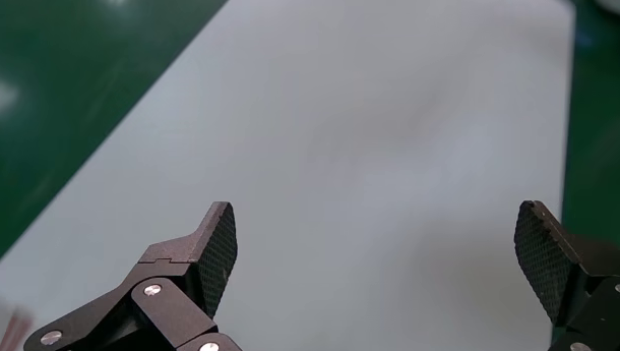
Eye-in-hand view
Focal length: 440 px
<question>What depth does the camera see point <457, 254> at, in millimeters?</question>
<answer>Looks like 526 mm.</answer>
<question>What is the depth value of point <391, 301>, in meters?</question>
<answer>Maybe 0.488 m.</answer>
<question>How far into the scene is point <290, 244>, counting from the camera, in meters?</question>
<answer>Around 0.502 m.</answer>
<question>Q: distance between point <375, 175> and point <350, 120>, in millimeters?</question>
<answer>87 mm</answer>
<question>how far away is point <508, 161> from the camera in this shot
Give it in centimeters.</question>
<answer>Its depth is about 60.4 cm.</answer>
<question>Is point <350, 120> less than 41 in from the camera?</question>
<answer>Yes</answer>
